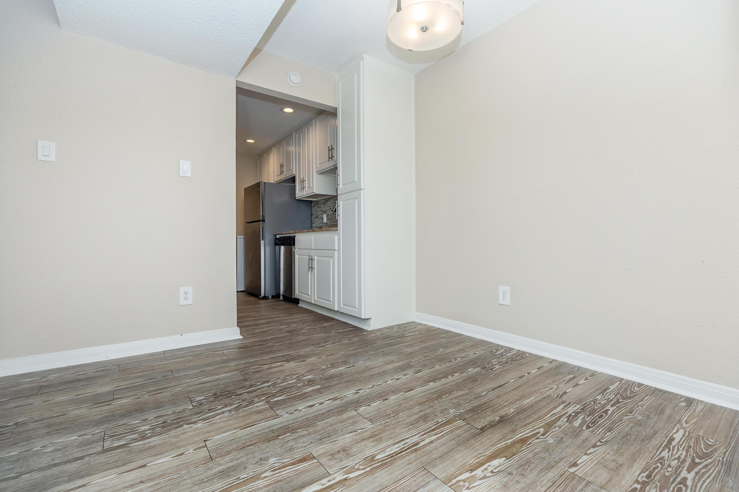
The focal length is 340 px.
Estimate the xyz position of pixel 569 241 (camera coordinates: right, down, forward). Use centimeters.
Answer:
(117, -3, 201)

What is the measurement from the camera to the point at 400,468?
3.55 ft

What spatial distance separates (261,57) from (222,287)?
182 centimetres

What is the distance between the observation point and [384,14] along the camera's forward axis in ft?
7.53

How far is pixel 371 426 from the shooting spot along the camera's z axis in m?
1.32

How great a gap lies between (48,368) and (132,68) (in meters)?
1.86

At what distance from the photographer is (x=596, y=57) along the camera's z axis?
1900 mm

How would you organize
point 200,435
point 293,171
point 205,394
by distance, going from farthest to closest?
1. point 293,171
2. point 205,394
3. point 200,435

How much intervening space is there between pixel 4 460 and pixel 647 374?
103 inches

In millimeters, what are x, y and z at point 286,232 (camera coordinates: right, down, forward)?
(-997, -158, 4156)

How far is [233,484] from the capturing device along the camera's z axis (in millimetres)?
1007

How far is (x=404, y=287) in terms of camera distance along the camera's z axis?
302 centimetres

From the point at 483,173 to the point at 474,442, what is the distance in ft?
5.92

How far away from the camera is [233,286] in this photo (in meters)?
2.58

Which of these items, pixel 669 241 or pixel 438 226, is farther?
pixel 438 226

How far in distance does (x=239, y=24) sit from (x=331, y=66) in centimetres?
117

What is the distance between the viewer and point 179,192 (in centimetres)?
236

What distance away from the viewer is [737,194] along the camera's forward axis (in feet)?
4.79

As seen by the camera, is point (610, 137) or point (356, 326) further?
point (356, 326)

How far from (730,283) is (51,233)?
341cm

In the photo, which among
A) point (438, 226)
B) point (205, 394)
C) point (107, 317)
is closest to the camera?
point (205, 394)

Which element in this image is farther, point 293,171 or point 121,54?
point 293,171

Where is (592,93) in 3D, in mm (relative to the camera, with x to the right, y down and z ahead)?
(1238, -850, 1915)
